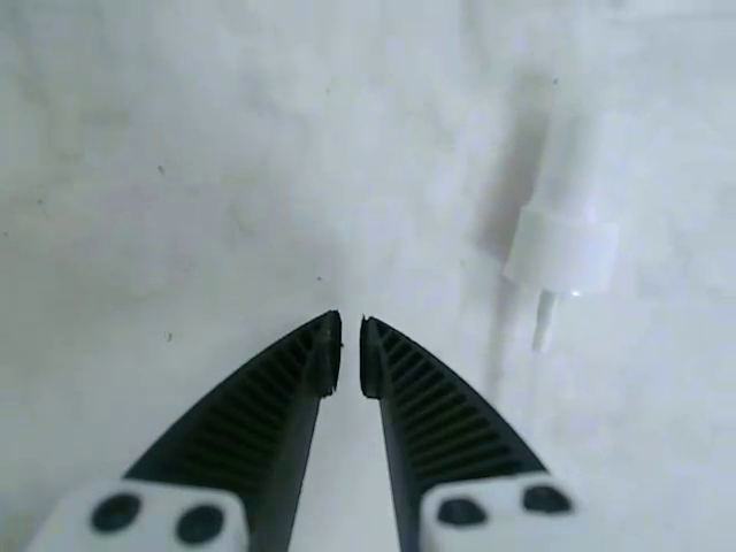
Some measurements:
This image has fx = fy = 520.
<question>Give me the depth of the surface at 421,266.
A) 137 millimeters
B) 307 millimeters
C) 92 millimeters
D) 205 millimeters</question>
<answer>A</answer>
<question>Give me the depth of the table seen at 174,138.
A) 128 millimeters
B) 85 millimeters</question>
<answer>A</answer>
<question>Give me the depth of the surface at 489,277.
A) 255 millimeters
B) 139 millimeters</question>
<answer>B</answer>
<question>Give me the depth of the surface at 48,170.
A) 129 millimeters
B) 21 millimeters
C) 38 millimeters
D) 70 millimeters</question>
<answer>A</answer>
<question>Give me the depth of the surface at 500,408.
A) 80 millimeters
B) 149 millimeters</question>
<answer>B</answer>
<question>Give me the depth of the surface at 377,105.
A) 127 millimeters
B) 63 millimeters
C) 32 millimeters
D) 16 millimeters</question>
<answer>A</answer>
